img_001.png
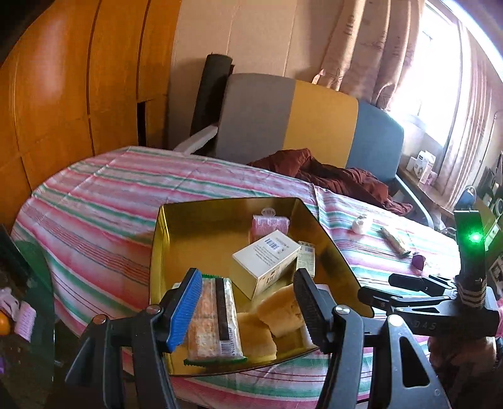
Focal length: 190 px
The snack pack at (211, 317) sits 17.2 cm from the camera.
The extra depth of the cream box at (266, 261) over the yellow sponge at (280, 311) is 7.0 cm.
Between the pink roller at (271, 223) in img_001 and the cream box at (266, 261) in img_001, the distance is 10.5 cm.
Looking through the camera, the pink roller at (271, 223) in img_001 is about 34.1 cm away.
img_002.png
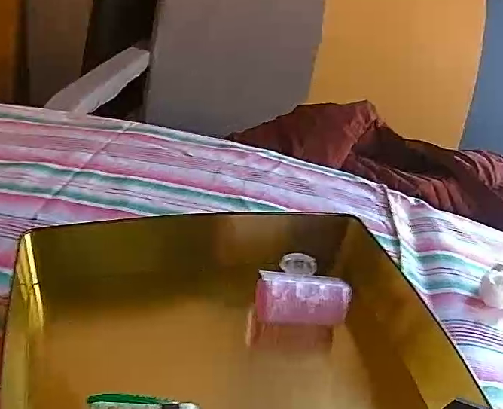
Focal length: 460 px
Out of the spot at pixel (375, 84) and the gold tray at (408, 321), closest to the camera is the gold tray at (408, 321).
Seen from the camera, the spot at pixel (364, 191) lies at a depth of 55.5 cm.
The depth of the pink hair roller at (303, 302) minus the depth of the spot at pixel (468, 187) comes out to -34.3 cm.
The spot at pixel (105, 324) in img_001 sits 5.8 cm from the camera.
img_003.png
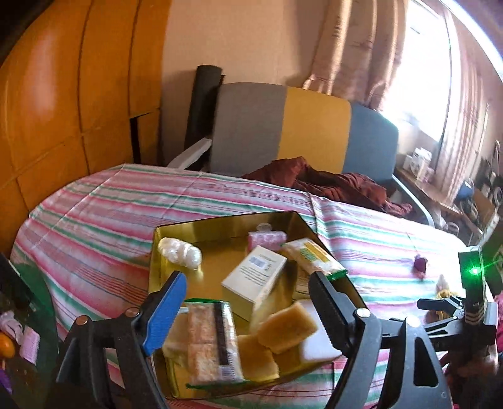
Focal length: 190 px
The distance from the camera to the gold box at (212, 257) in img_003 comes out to 33.7 cm.
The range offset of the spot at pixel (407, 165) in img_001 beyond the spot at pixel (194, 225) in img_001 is 75.0 cm.
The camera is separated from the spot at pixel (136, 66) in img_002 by 97.7 cm.
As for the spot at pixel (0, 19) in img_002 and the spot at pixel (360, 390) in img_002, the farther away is the spot at pixel (0, 19) in img_002.
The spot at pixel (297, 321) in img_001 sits 18.4 cm from the camera.
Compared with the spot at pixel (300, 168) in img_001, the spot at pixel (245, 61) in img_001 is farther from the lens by 27.2 cm.
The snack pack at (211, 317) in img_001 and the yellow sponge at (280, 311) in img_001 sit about 7.0 cm from each other.
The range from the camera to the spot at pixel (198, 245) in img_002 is 36.4 cm.
